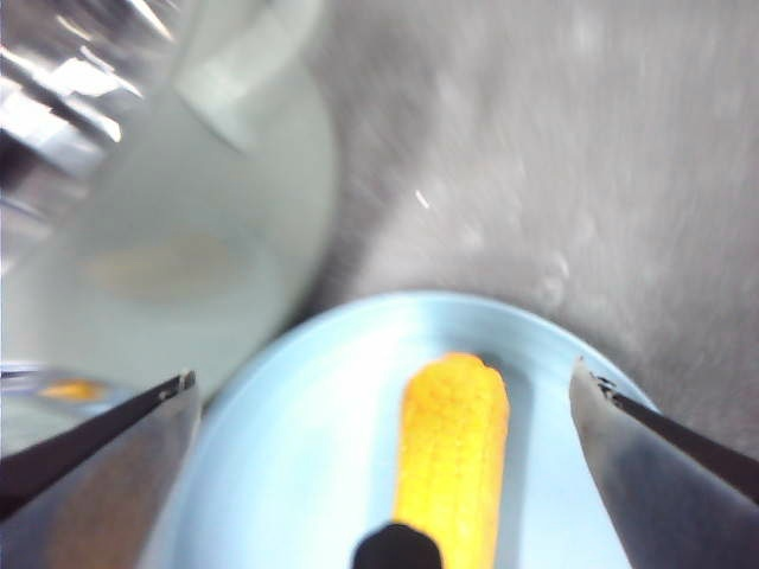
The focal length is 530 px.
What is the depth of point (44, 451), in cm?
8.6
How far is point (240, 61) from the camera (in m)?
0.166
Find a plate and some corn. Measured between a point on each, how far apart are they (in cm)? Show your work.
Plate: pixel (288, 480), depth ≈ 23.0 cm
Corn: pixel (454, 421), depth ≈ 18.6 cm
Offset across the image ≈ 7.5 cm
Depth offset = 23.0 − 18.6 = 4.4 cm
Distance = √(offset across the image² + depth offset²) = √(7.5² + 4.4²) = 8.7 cm
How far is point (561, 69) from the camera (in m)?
0.285
